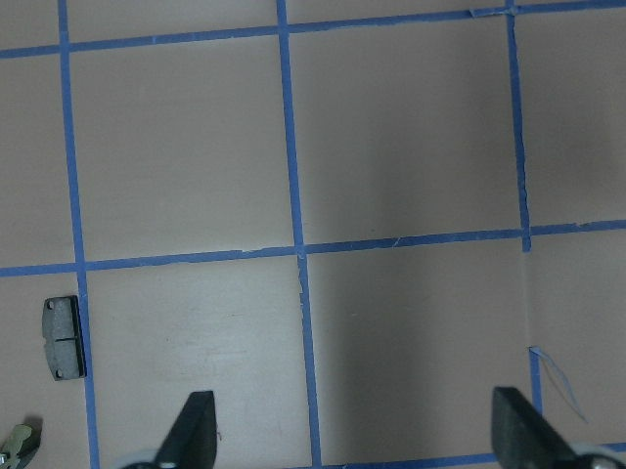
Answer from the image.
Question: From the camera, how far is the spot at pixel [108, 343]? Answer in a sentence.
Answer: The spot at pixel [108, 343] is at a depth of 49.1 cm.

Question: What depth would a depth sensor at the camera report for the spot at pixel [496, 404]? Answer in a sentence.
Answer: The depth of the spot at pixel [496, 404] is 14.1 cm.

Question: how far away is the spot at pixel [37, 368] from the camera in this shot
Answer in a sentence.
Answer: The spot at pixel [37, 368] appears at a camera distance of 49.2 cm.

